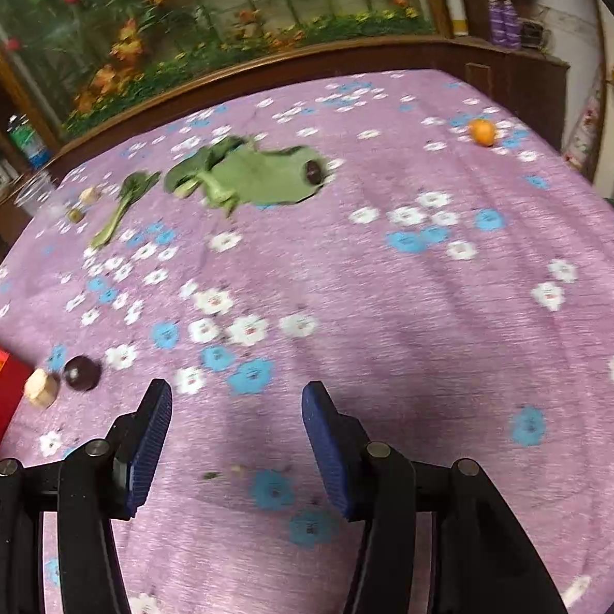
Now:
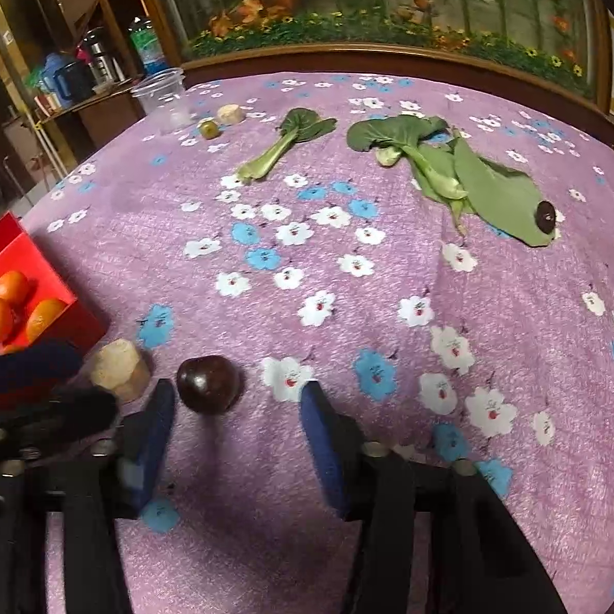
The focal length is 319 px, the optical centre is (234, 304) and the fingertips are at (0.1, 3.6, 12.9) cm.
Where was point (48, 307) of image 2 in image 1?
out of view
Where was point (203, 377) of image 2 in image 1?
[75, 370]
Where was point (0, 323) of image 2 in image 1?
out of view
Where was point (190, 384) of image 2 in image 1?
[70, 377]
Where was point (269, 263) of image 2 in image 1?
[111, 296]
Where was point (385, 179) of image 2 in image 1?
[182, 208]
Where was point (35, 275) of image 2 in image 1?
out of view
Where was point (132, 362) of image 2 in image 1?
[43, 378]
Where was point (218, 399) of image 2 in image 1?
[84, 377]
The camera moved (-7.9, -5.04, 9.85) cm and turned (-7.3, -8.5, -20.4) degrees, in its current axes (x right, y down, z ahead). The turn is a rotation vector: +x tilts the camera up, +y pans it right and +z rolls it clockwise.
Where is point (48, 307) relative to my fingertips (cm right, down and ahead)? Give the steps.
In image 1: out of view, so can't triangulate
Depth by eye ≈ 16.7 cm
Right of the camera ≈ -11.2 cm
Down from the camera ≈ 0.2 cm
From the fingertips = (right, down, depth) - fingertips = (-11.2, 0.2, 16.7) - (0.1, 3.6, 12.9) = (-11.3, -3.4, 3.8) cm
If I closed now, would that point be between the fingertips? no
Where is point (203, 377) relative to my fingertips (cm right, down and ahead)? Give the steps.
In image 1: (75, 370)
Lens distortion: noticeable, but triangulation still works here
Without the rotation = (75, 370) rotated by (7.3, 8.5, 20.4) degrees = (126, 279)
Disparity in y = 279 - 377 = -98 px
Pixels from centre = 279 - 304 = -25 px
Depth = (focal length × move down - pixels from centre × move ahead) / disparity = (319 × (-5.04) - (-25) × 9.85) / (-98) = (-1607.76 - (-246.25)) / (-98) = -1361.51 / (-98) = 13.9 cm
Right of the camera = (x - centre x) × depth / focal length = (203 - 234) × 13.9 / 319 = -1.4 cm
Down from the camera = (y - centre y) × depth / focal length = (377 - 304) × 13.9 / 319 = 3.2 cm
From the fingertips = (right, down, depth) - fingertips = (-1.4, 3.2, 13.9) - (0.1, 3.6, 12.9) = (-1.5, -0.4, 1.0) cm
If I closed now, would that point be between the fingertips? maybe
